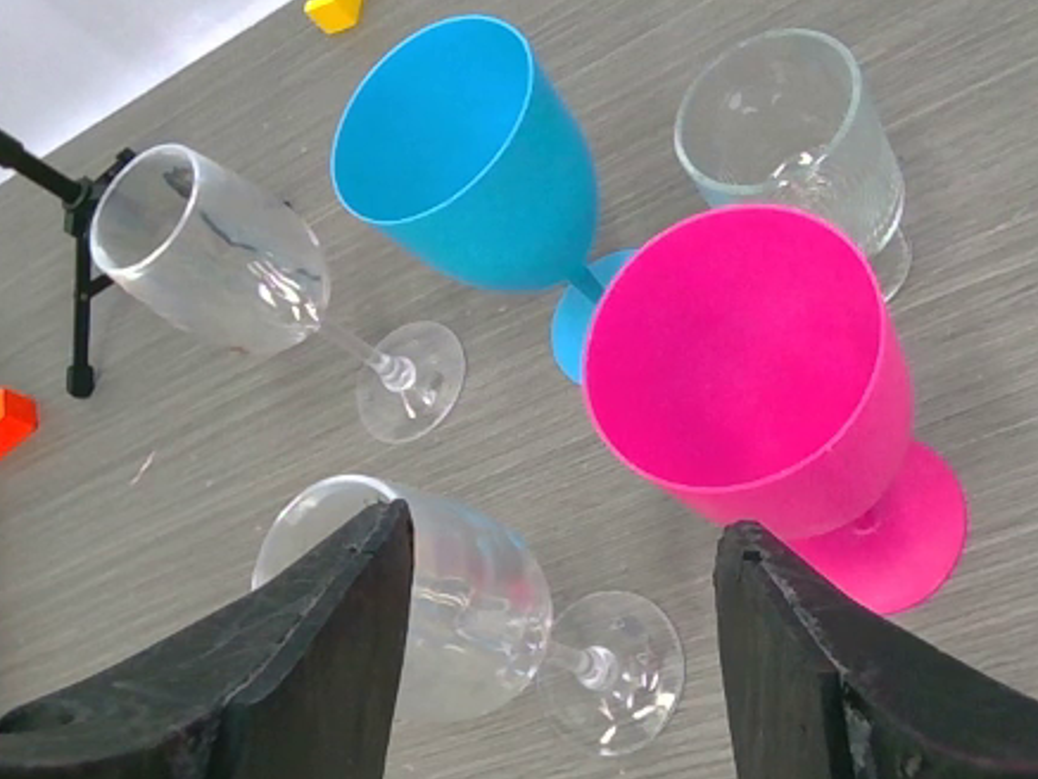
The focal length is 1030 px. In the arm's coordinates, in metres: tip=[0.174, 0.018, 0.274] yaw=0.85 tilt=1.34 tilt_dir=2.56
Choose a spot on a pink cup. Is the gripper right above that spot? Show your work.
Pink cup: pixel (751, 404)
Spot straight below the gripper: (930, 747)
Error right in the picture ≈ -0.024 m
Error up in the picture ≈ 0.099 m
Picture right, in the arm's axes = (cos(yaw), sin(yaw)) = (cos(0.85), sin(0.85)) = (0.660, 0.751)
Picture up, in the arm's axes = (-sin(yaw), cos(yaw)) = (-0.751, 0.660)
Move = error right · picture right + error up · picture up = -0.024 · (0.660, 0.751) + 0.099 · (-0.751, 0.660) = (-0.090, 0.047) m
Target = tip + move = (0.174, 0.018) + (-0.090, 0.047) = (0.084, 0.065) m
Length of the move = √((-0.090)² + 0.047²) = 0.102 m
Lined up (within 0.02 m)? 0.102 ≥ 0.02, so no
